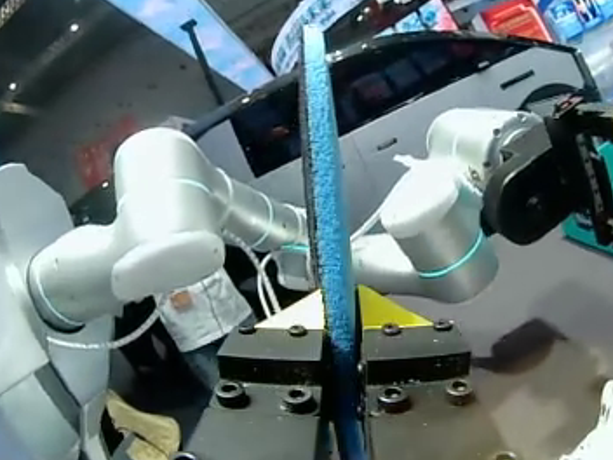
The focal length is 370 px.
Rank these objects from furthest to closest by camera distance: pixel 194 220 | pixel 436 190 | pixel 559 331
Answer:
pixel 559 331 > pixel 194 220 > pixel 436 190

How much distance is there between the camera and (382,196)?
2.655 metres

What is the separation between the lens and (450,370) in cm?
7.9

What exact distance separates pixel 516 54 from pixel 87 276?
302.8 cm

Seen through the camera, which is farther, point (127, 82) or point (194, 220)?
point (127, 82)

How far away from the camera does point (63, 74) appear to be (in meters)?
5.261

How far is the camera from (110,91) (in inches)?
217.82

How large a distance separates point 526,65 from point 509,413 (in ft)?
9.271

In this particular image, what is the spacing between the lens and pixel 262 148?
2.739m

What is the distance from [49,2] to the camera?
3733mm

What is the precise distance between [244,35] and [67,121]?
376.5 centimetres

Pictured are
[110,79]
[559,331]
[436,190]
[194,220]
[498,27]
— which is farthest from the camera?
[110,79]

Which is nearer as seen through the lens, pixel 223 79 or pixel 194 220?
pixel 194 220

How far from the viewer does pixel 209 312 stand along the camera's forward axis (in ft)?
5.223

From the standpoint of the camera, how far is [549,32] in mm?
4794

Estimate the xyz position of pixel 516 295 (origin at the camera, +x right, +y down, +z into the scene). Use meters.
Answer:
(0.418, 0.152, 0.660)

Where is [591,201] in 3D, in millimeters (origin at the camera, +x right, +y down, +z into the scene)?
(225, -12, 231)

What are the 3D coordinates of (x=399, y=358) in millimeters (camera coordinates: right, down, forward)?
(20, 30, 80)

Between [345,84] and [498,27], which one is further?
[498,27]

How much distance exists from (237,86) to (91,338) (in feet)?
21.487

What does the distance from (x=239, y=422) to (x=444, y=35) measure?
115.40 inches

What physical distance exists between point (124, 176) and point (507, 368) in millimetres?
604

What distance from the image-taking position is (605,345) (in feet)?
1.259
